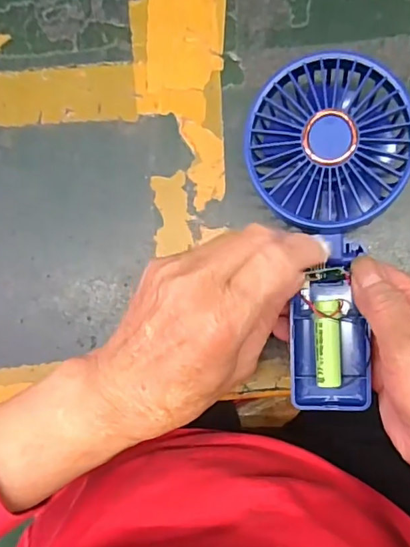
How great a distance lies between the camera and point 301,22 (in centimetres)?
30.7

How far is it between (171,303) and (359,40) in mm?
197

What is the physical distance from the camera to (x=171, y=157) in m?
0.314

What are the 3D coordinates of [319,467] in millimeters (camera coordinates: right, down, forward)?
(87, 149, 353)

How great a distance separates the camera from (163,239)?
312 mm

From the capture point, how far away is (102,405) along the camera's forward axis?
0.241 meters

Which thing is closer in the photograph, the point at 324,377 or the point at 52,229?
the point at 324,377

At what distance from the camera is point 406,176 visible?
9.82 inches

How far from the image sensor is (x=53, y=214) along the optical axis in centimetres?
32.3

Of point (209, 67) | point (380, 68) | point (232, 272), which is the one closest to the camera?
point (232, 272)

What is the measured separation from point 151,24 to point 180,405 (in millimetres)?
222

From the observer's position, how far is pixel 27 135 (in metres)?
0.325

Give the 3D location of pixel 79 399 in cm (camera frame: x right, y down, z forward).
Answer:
(-6.1, 6.3, 24.3)

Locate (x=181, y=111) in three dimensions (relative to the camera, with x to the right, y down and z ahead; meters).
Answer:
(-0.012, -0.093, 0.314)

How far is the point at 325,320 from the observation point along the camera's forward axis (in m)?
0.269

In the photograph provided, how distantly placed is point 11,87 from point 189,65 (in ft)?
0.347

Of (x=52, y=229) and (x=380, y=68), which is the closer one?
(x=380, y=68)

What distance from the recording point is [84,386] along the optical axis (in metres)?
0.245

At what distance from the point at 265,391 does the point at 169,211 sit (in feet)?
0.408

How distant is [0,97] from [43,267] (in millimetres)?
101

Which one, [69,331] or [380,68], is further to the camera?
[69,331]

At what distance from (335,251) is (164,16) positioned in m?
0.170

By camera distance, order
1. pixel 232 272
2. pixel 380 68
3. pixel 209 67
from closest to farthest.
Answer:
pixel 232 272 → pixel 380 68 → pixel 209 67
